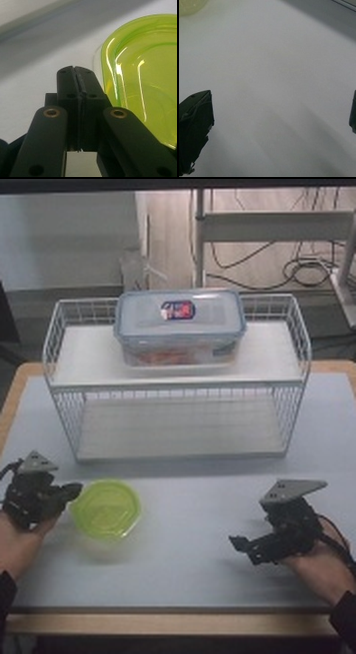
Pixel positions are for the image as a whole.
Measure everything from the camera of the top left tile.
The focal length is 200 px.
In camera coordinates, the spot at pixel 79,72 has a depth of 11.2 centimetres.
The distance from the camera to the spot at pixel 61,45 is 17.7 centimetres.
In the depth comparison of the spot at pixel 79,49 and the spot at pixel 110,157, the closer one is the spot at pixel 110,157.
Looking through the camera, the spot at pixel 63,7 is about 19.3 centimetres away.
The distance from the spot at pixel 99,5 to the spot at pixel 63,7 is 4.1 centimetres.
